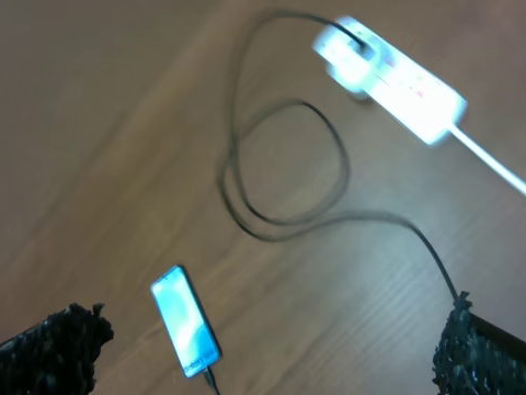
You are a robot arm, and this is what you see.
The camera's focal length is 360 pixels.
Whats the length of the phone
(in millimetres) 162 mm
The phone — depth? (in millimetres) 545 mm
